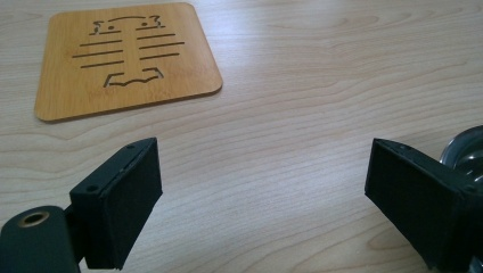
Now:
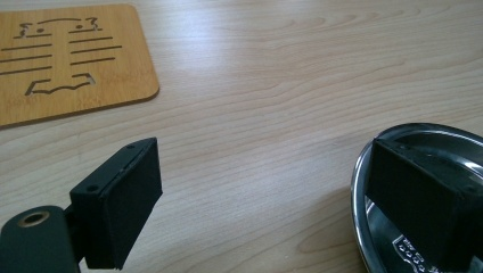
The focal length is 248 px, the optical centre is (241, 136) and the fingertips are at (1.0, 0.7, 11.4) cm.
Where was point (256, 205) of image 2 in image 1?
[324, 199]
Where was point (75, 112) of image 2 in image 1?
[148, 103]
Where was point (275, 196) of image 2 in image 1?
[341, 191]
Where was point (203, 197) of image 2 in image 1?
[272, 189]
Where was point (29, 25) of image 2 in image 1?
[101, 23]
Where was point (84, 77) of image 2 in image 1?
[153, 71]
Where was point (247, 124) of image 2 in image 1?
[309, 120]
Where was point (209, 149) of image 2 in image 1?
[274, 143]
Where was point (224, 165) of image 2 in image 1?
[290, 159]
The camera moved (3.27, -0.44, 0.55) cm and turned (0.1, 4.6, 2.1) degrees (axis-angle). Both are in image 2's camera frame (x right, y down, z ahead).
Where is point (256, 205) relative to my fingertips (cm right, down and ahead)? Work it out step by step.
In image 1: (324, 199)
Lens distortion: small
Corrected for the turn = (324, 199) rotated by (-0.1, -4.6, -2.1) degrees = (305, 195)
Shift in x = 305 - 256 = 49 px
Pixels from centre = 305 - 241 = 64 px
Depth = (focal length * move right - pixels from centre * move ahead) / shift = (248 * 3.27 - 64 * 0.55) / 49 = (810.96 - 35.2) / 49 = 775.76 / 49 = 15.8 cm
Right of the camera = (x - centre x) * depth / focal length = (256 - 241) * 15.8 / 248 = 1.0 cm
Down from the camera = (y - centre y) * depth / focal length = (205 - 136) * 15.8 / 248 = 4.4 cm
Offset = (right, down, depth) - fingertips = (1.0, 4.4, 15.8) - (1.0, 0.7, 11.4) = (0.0, 3.7, 4.4) cm
Would closing now pinch that exact spot? no
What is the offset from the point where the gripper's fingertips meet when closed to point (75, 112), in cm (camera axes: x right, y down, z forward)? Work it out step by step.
In image 1: (148, 103)
Lens distortion: small
Corrected for the turn = (148, 103) rotated by (-0.1, -4.6, -2.1) degrees = (123, 106)
Shift in x = 123 - 75 = 48 px
Pixels from centre = 123 - 241 = -118 px
Depth = (focal length * move right - pixels from centre * move ahead) / shift = (248 * 3.27 - (-118) * 0.55) / 48 = (810.96 - (-64.9)) / 48 = 875.86 / 48 = 18.2 cm
Right of the camera = (x - centre x) * depth / focal length = (75 - 241) * 18.2 / 248 = -12.2 cm
Down from the camera = (y - centre y) * depth / focal length = (112 - 136) * 18.2 / 248 = -1.8 cm
Offset = (right, down, depth) - fingertips = (-12.2, -1.8, 18.2) - (1.0, 0.7, 11.4) = (-13.2, -2.5, 6.8) cm
Would closing now pinch that exact spot? no
